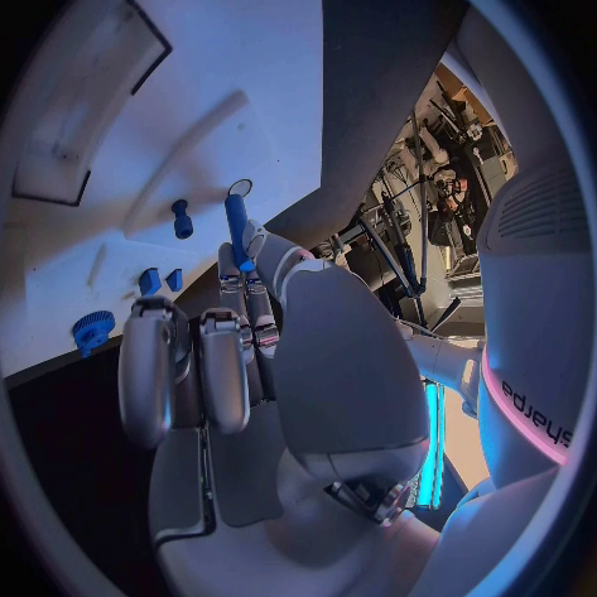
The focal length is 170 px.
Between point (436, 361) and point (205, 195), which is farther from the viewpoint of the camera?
point (436, 361)

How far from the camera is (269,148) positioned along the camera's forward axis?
11.1 centimetres

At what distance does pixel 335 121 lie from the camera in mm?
119

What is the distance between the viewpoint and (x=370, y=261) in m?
1.417

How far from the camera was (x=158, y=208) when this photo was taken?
0.087m

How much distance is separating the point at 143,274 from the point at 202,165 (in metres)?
0.116

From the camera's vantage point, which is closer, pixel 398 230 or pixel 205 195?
pixel 205 195

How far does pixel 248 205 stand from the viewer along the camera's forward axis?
6.24 inches

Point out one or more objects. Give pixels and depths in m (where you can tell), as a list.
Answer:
- gear (92,331)
- board (248,73)
- slim blue pin (236,225): 0.128 m

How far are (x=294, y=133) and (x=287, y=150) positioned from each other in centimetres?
1.6

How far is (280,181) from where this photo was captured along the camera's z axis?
159mm

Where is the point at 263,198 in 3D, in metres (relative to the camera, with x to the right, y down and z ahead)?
(-0.037, -0.085, 0.168)

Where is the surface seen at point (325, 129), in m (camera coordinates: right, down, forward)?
(0.024, -0.120, 0.122)

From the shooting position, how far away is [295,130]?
0.355 feet

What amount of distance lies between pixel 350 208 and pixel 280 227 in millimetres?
232

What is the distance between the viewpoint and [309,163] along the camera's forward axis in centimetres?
15.7

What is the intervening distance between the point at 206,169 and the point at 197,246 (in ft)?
0.310

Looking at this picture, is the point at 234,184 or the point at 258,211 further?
the point at 258,211
